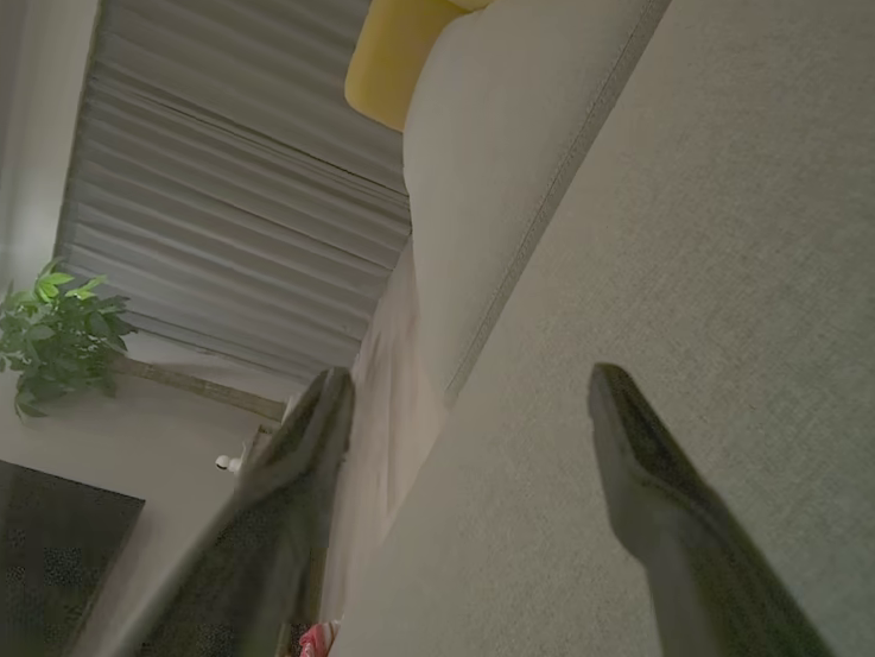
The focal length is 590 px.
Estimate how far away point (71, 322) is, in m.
3.128
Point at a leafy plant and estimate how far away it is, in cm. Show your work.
Pixel: (58, 328)
Edge pixels: (33, 416), (78, 283)
Size in the image = sqrt((78 - 33)^2 + (416 - 283)^2) = 140 px
True size: about 75.5 cm
Depth = focal length * true size / size in the image = 590 * 75.5 / 140 = 318.2 cm
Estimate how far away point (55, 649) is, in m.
2.110
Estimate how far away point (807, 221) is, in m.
0.183
